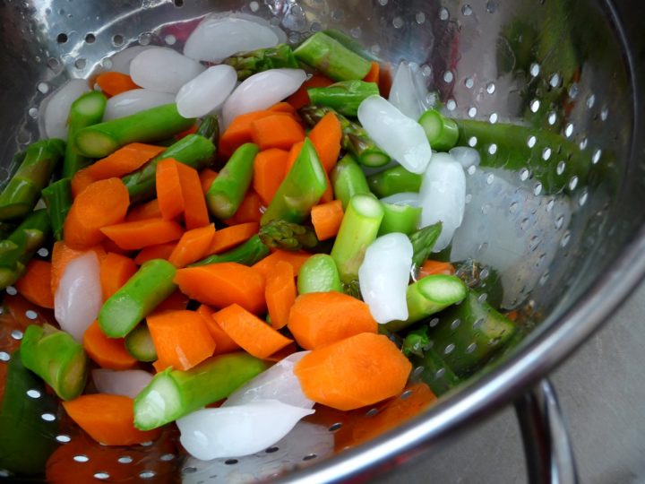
Tell me the distance from the viewpoint to pixel (105, 131). Roughly is fine. 39 cm
Could you tell me how far apart the green asparagus piece located at (193, 388) and pixel (328, 47) really are? Roughly is fine. 15 cm
Can you estimate how far pixel (107, 12) is from the orange carrot piece located at (354, 372)? Roughly is fine. 20 cm
Range to pixel (107, 12)? Roughly is fine. 43 cm
